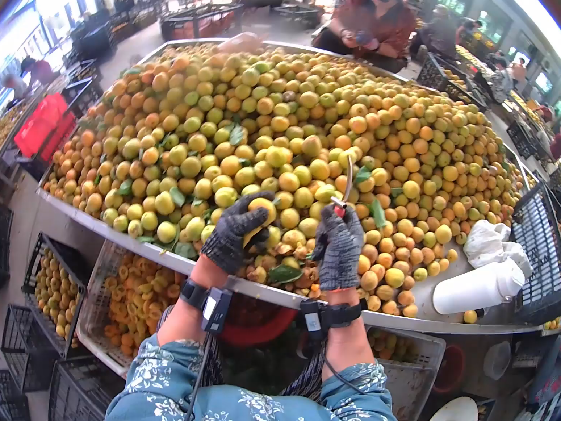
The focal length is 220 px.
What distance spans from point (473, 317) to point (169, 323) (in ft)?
2.356

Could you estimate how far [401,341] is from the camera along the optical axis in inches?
24.12

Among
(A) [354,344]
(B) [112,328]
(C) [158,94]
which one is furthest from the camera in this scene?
(B) [112,328]

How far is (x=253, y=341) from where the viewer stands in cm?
63.7

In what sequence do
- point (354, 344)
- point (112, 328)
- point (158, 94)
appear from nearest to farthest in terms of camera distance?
point (354, 344) < point (158, 94) < point (112, 328)

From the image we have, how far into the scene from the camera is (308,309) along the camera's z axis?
1.084 feet

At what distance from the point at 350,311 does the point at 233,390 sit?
236 mm

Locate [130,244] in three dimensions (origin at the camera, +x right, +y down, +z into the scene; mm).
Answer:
(-333, 70, 410)

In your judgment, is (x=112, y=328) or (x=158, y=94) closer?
(x=158, y=94)

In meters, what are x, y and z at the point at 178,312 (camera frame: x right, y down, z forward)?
(-0.160, 0.157, 0.295)

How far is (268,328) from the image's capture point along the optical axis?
2.068 ft

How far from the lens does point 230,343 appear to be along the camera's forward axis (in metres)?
0.661

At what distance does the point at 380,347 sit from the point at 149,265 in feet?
2.552

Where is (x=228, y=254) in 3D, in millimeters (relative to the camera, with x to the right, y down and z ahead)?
(-77, 65, 323)

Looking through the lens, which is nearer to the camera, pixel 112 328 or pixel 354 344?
pixel 354 344

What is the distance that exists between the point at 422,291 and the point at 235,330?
23.05 inches

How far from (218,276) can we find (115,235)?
1.001 feet

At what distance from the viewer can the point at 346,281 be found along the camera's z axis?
0.988 ft

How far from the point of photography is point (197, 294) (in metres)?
0.303

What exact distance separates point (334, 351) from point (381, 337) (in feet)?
1.375

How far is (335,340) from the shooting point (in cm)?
29.8

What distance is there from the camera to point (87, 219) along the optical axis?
1.363 feet
